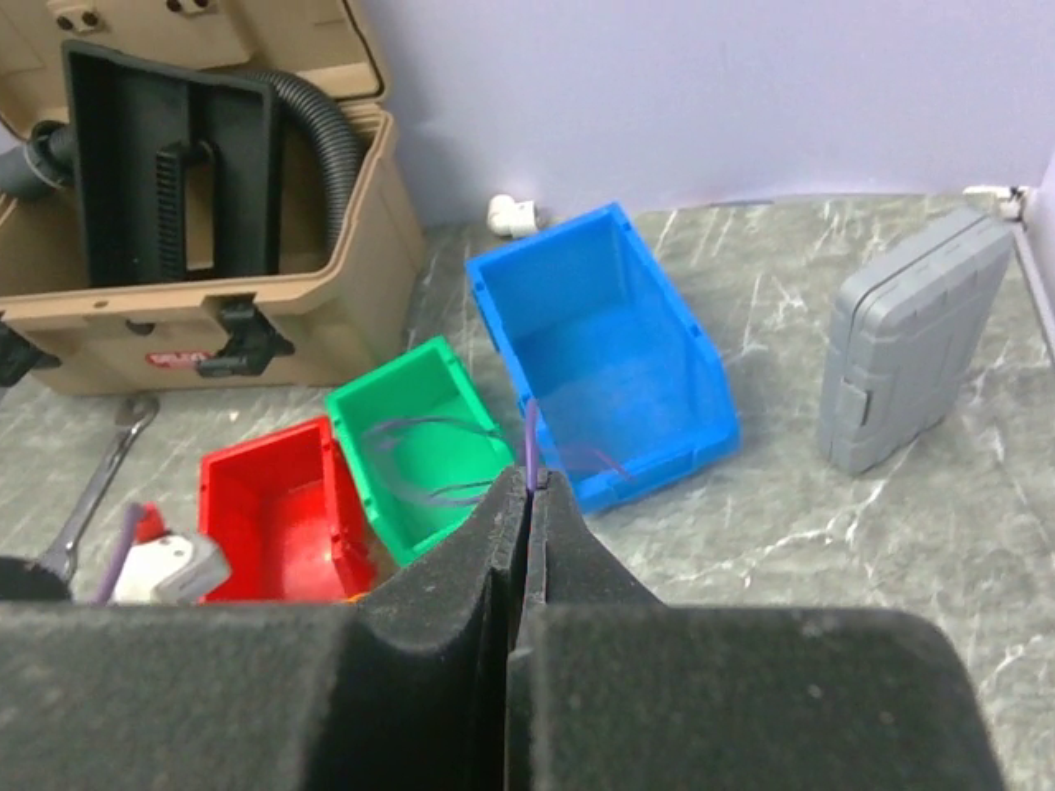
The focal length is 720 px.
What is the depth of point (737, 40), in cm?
64.1
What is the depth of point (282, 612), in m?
0.033
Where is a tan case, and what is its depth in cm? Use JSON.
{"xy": [9, 276], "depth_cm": 74.9}
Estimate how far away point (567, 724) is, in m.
0.030
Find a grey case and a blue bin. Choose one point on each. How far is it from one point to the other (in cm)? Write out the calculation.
Grey case: pixel (912, 305), depth ≈ 43.5 cm
Blue bin: pixel (605, 346), depth ≈ 70.4 cm
Difference in the image plane ≈ 17.0 cm
Depth difference = 70.4 − 43.5 = 26.9 cm
Straight-line distance = √(difference in the image plane² + depth difference²) = √(17.0² + 26.9²) = 31.8 cm
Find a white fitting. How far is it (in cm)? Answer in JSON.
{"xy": [513, 218], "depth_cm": 79.5}
